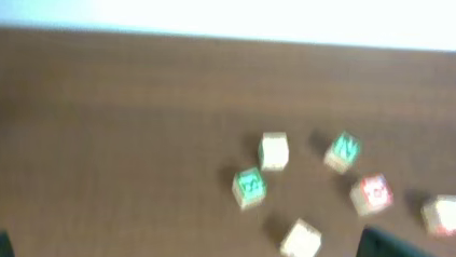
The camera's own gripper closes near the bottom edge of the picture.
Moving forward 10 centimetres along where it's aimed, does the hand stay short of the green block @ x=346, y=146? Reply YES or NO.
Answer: YES
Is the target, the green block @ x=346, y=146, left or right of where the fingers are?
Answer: Right
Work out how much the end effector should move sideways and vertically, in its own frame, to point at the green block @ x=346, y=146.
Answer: 20.7 centimetres right and 15.4 centimetres down
